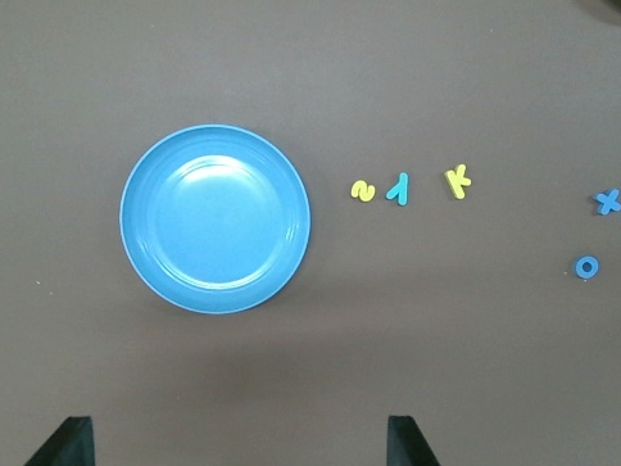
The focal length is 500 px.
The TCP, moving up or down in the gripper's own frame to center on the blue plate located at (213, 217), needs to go 5.3 centimetres up.
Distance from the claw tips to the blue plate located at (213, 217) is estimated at 38.3 centimetres.
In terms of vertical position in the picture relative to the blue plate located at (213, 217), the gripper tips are further down.
